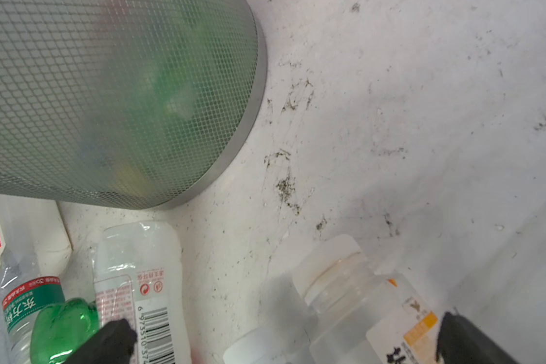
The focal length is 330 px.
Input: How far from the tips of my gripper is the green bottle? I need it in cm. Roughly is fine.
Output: 20 centimetres
